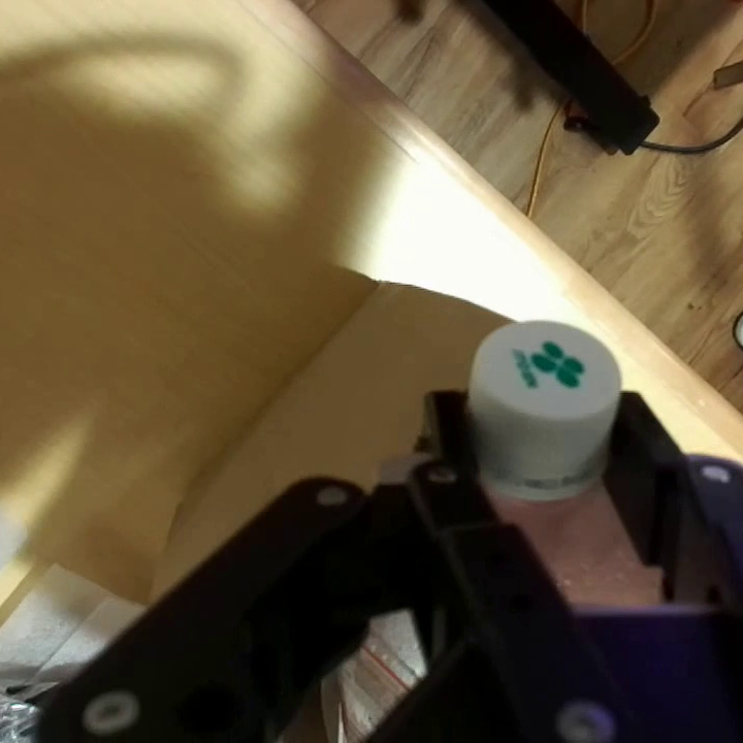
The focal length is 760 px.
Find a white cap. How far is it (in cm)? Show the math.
Location: (543, 388)
Endpoints: (523, 497), (557, 323)
Size in pixels = √((557 - 523)² + (497 - 323)²) = 177 px
Actual size ≈ 3.6 cm
Depth = focal length × actual size / size in pixels = 760 × 3.6 / 177 = 15.5 cm
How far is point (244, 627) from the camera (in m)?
0.092
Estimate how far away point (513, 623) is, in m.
0.084
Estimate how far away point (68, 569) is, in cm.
53.4
